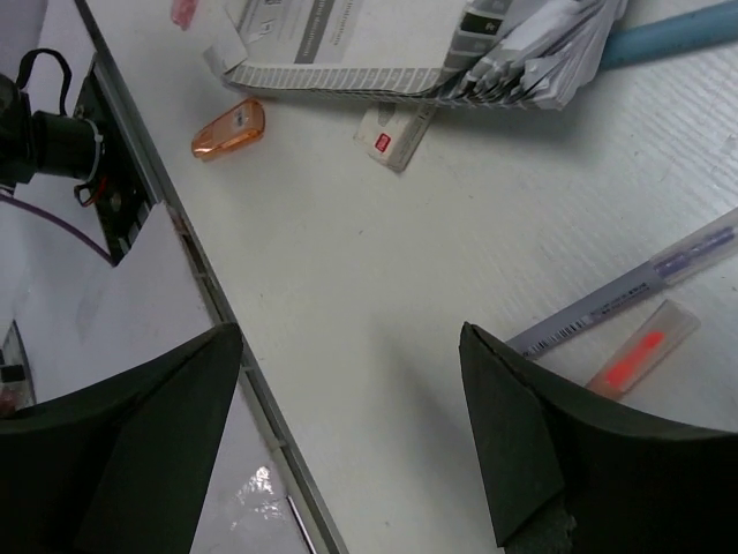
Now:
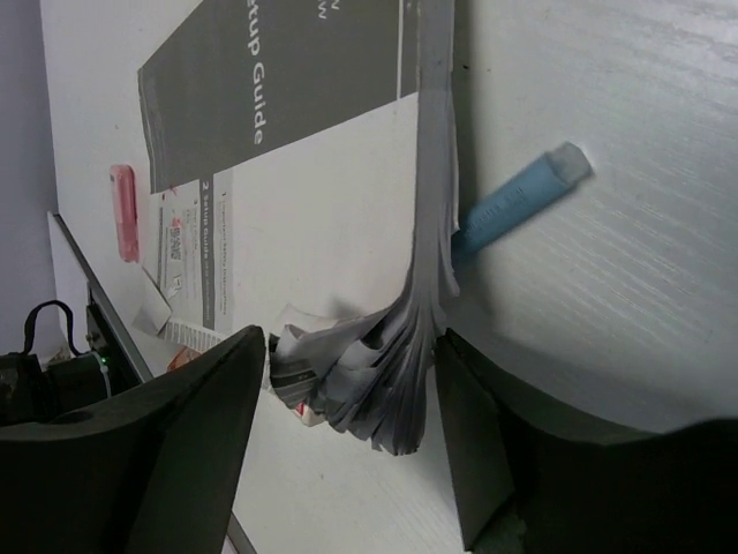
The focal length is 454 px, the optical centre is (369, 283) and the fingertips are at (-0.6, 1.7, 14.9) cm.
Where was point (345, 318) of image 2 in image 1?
out of view
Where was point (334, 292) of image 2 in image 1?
out of view
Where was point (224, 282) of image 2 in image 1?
[345, 15]
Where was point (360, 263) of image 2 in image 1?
out of view
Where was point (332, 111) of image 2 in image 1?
out of view
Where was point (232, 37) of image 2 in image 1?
out of view
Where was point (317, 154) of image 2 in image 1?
out of view
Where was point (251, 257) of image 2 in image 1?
out of view
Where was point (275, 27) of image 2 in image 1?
out of view
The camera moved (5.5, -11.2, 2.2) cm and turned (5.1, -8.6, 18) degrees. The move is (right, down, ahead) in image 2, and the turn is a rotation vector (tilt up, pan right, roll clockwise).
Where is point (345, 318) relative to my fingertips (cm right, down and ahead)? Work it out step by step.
In image 1: out of view, so can't triangulate
Estimated depth ≈ 11.8 cm
Right of the camera = (x − centre x) × depth ÷ focal length = (345 − 369) × 11.8 ÷ 454 = -0.6 cm
Down from the camera = (y − centre y) × depth ÷ focal length = (318 − 283) × 11.8 ÷ 454 = 0.9 cm
From the fingertips = (right, down, depth) − fingertips = (-0.6, 0.9, 11.8) − (-0.6, 1.7, 14.9) = (0.0, -0.8, -3.1) cm
Would closing now pinch that exact spot? no
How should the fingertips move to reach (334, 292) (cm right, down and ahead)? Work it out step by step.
In image 1: out of view, so can't triangulate
Estimated depth ≈ 14.5 cm
Right of the camera = (x − centre x) × depth ÷ focal length = (334 − 369) × 14.5 ÷ 454 = -1.1 cm
Down from the camera = (y − centre y) × depth ÷ focal length = (292 − 283) × 14.5 ÷ 454 = 0.3 cm
From the fingertips = (right, down, depth) − fingertips = (-1.1, 0.3, 14.5) − (-0.6, 1.7, 14.9) = (-0.5, -1.4, -0.4) cm
Would closing now pinch that exact spot? maybe
